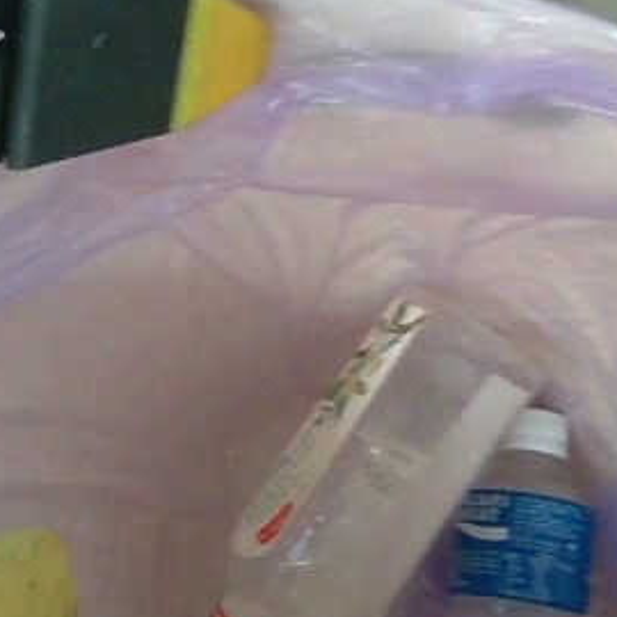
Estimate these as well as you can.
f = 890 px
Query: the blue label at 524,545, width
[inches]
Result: 2.4
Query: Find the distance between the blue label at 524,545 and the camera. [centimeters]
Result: 38.8
